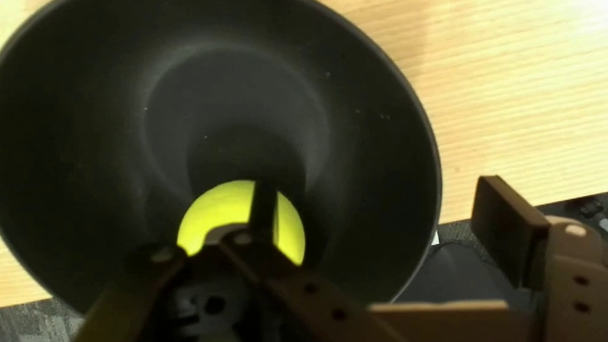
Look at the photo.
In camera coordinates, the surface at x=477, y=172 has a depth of 23.4 cm.
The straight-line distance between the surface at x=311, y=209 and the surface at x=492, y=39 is 11.8 cm.
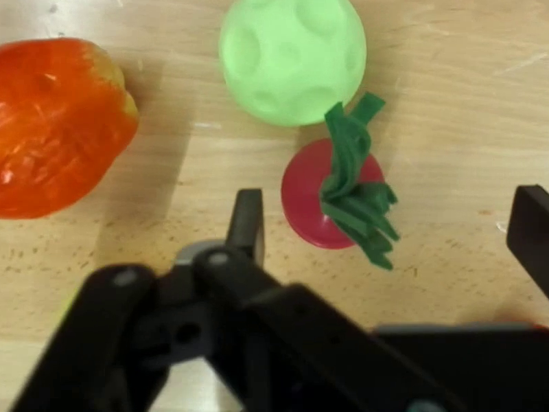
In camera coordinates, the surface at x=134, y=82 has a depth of 26.6 cm.
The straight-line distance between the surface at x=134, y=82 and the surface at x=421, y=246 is 17.5 cm.
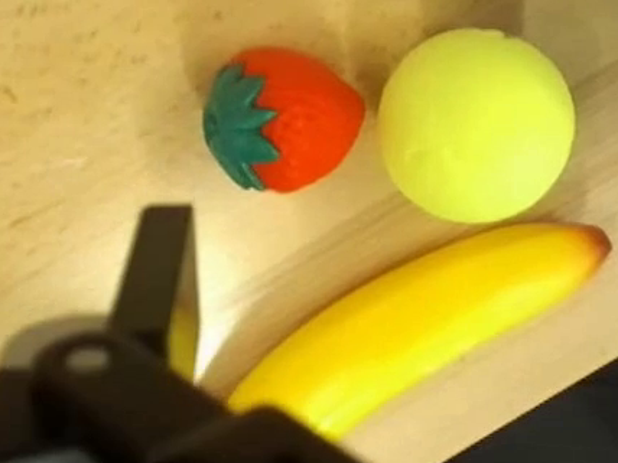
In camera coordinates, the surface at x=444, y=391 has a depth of 40.9 cm.
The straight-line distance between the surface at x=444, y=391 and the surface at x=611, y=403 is 130.7 cm.
